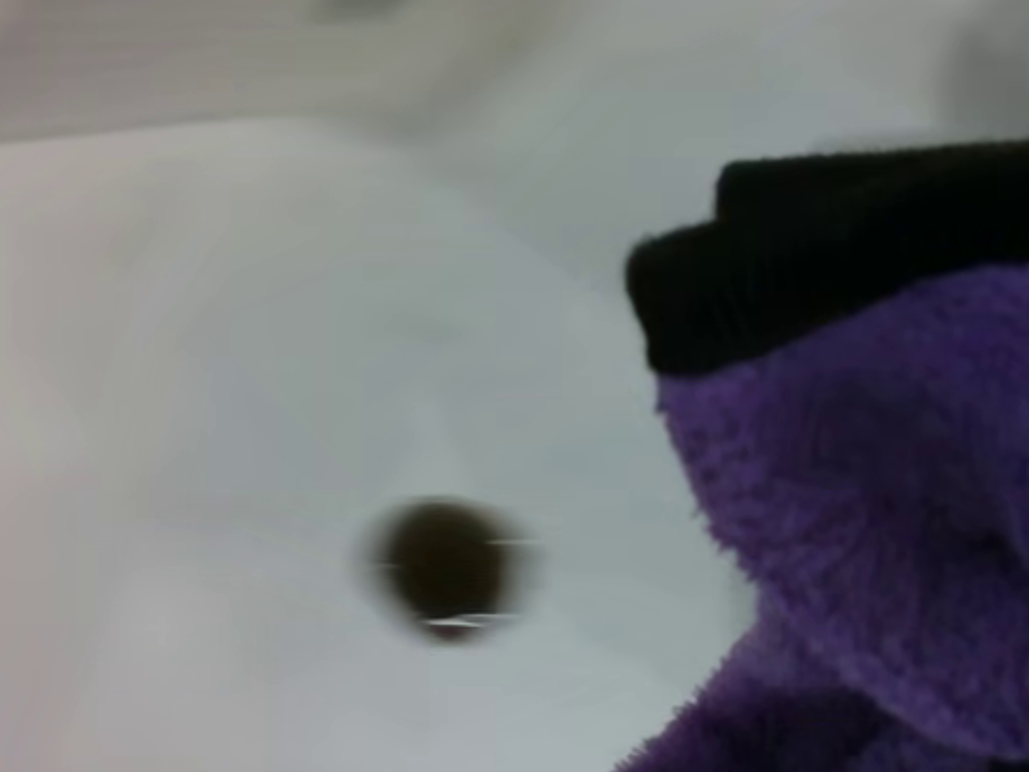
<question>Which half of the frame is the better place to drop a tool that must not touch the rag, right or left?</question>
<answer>left</answer>
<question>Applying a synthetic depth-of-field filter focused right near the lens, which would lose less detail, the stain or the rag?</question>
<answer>the rag</answer>
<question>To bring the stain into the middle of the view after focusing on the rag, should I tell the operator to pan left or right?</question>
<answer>left</answer>
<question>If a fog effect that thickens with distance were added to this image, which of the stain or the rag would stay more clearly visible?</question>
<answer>the rag</answer>
